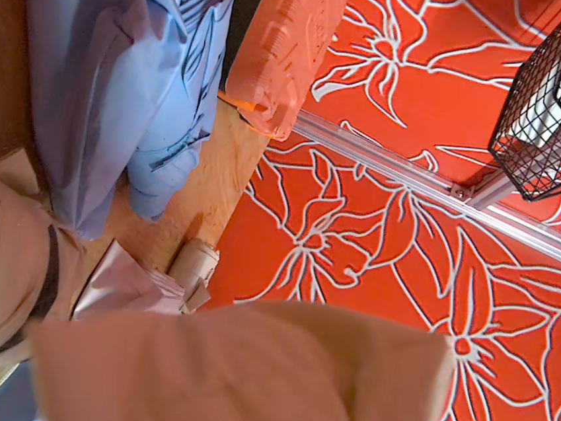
> What's the distance to the spot at pixel (46, 141) from the camera position?
17.7 cm
> what depth is the spot at pixel (388, 38) at
62.6 cm
> Give the depth of the spot at pixel (297, 198) relative to the camera.
89.6 cm
> Looking at this photo, is the spot at pixel (24, 22) or the spot at pixel (286, 393) farther from where the picture was taken?
the spot at pixel (24, 22)
> Need the closer of the spot at pixel (489, 34) and the spot at pixel (312, 160) to the camera.
the spot at pixel (489, 34)
